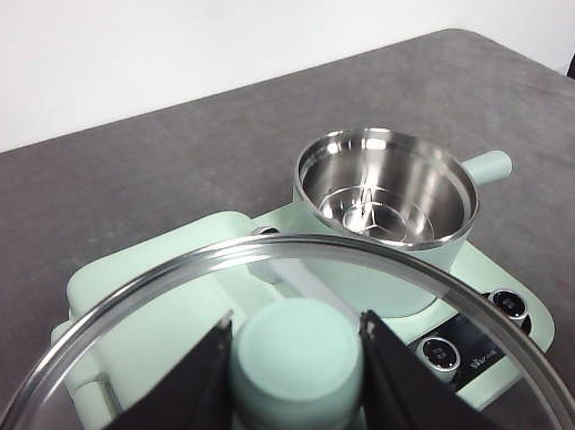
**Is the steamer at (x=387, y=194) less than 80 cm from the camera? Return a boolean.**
true

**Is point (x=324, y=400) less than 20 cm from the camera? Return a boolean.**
true

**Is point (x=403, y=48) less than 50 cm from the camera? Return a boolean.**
false

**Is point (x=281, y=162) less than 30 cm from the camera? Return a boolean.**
false

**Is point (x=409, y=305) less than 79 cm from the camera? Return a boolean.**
true

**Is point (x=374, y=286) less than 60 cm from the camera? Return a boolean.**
true

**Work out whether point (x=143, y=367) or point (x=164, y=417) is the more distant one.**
point (x=143, y=367)

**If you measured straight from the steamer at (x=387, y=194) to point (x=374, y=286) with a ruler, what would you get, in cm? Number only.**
12.1

